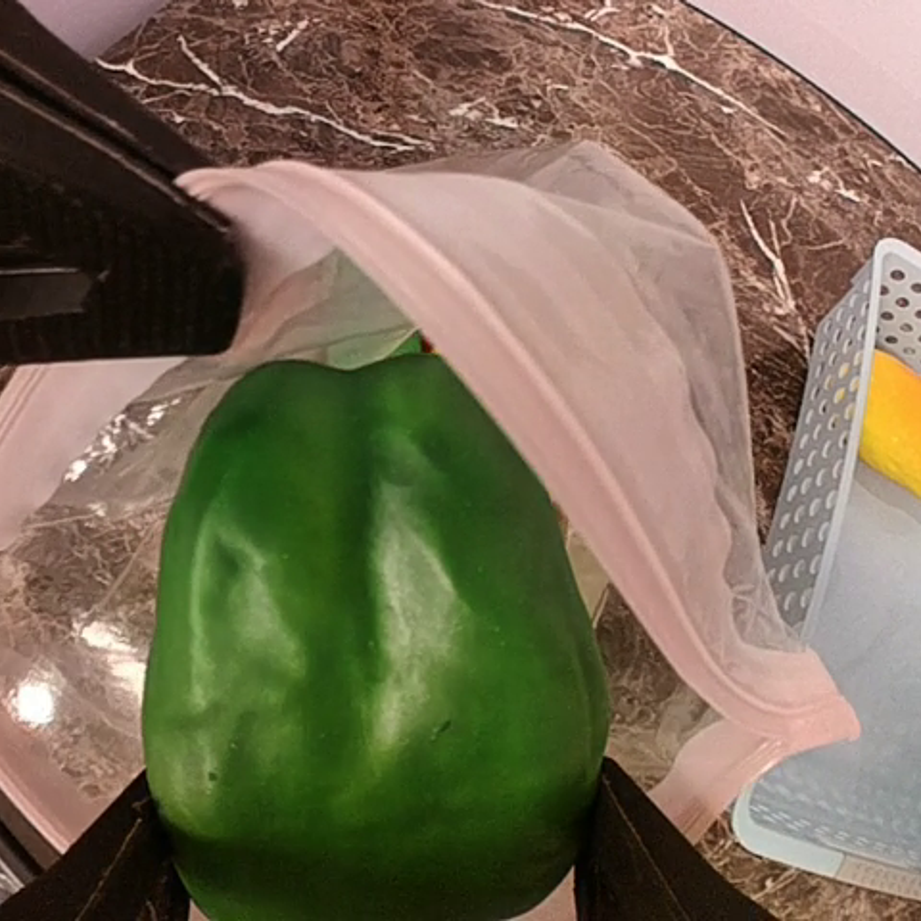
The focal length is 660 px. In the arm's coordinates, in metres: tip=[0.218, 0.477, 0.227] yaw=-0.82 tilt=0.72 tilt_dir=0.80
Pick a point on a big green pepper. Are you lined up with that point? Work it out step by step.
Big green pepper: at (371, 636)
Going straight down, the gripper lands at: (383, 795)
Offset right in the image ~ 0.001 m
Offset up in the image ~ 0.025 m
Image right, in the arm's axes = (cos(yaw), sin(yaw)) = (cos(-0.82), sin(-0.82)) = (0.682, -0.731)
Image up, in the arm's axes = (-sin(yaw), cos(yaw)) = (0.731, 0.682)
Move = offset right * image right + offset up * image up = 0.001 * (0.682, -0.731) + 0.025 * (0.731, 0.682) = (0.019, 0.016) m
Goal = tip + move = (0.218, 0.477) + (0.019, 0.016) = (0.237, 0.493) m
Distance to move = sqrt(0.019**2 + 0.016**2) = 0.025 m
Lined up (within 0.02 m)? 0.025 >= 0.02, so no
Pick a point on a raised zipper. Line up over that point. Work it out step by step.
Raised zipper: at (503, 361)
Going straight down, the gripper lands at: (383, 795)
Offset right in the image ~ 0.013 m
Offset up in the image ~ 0.046 m
Image right, in the arm's axes = (cos(yaw), sin(yaw)) = (cos(-0.82), sin(-0.82)) = (0.682, -0.731)
Image up, in the arm's axes = (-sin(yaw), cos(yaw)) = (0.731, 0.682)
Move = offset right * image right + offset up * image up = 0.013 * (0.682, -0.731) + 0.046 * (0.731, 0.682) = (0.042, 0.022) m
Goal = tip + move = (0.218, 0.477) + (0.042, 0.022) = (0.260, 0.499) m
Distance to move = sqrt(0.042**2 + 0.022**2) = 0.047 m
Lined up already (within 0.02 m)? 0.047 >= 0.02, so no
